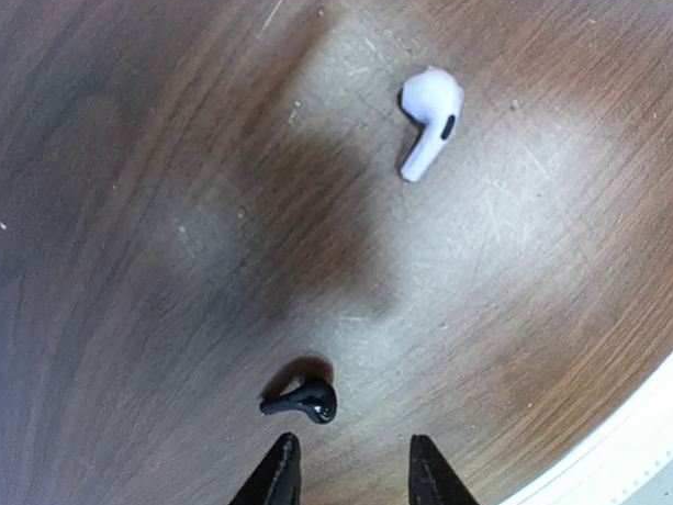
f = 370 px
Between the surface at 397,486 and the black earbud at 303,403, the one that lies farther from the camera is the surface at 397,486.
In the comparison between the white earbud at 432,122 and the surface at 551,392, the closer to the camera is the white earbud at 432,122.
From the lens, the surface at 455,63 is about 0.099 metres away.
